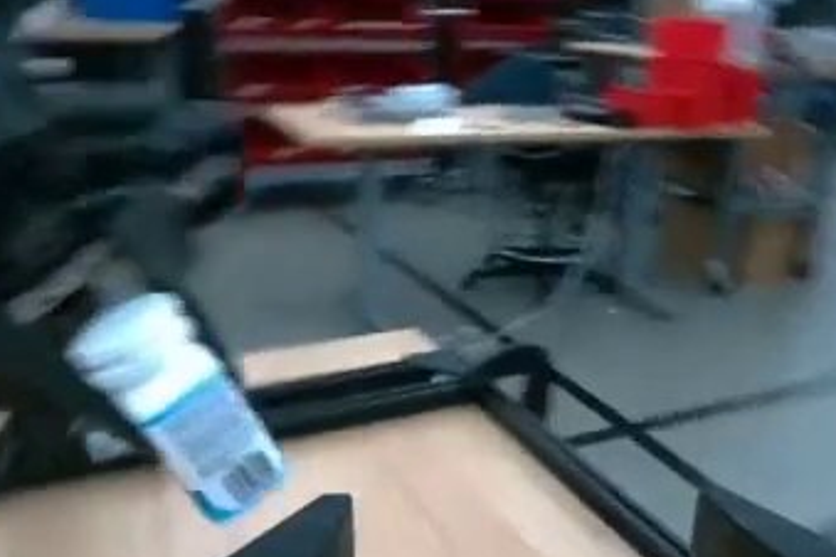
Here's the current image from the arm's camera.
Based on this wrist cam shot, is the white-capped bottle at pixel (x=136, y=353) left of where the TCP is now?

yes

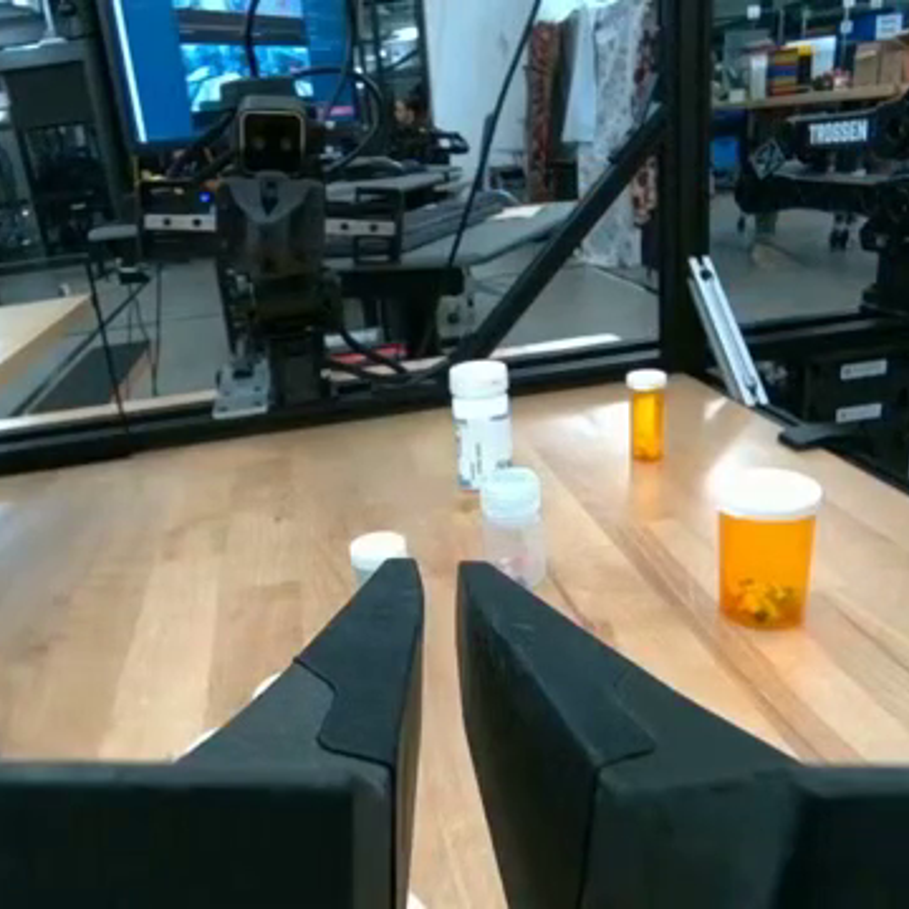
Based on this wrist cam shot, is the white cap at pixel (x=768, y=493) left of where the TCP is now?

no

